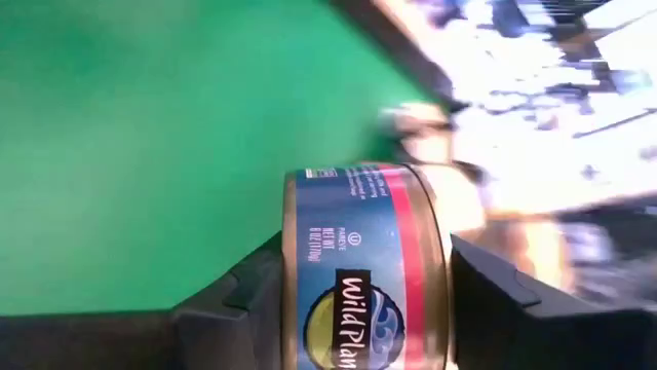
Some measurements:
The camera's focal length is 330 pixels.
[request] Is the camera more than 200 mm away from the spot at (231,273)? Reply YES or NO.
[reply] NO
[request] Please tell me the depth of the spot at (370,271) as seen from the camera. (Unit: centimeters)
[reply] It's 8.0 cm away.
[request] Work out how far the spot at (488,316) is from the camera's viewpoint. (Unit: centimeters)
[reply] 6.9 cm or so.
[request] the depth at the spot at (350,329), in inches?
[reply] Depth: 3.1 in.
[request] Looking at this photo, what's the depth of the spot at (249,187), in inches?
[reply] Roughly 10.7 in.
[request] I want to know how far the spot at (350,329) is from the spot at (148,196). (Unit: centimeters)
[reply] Straight line: 19.0 cm.
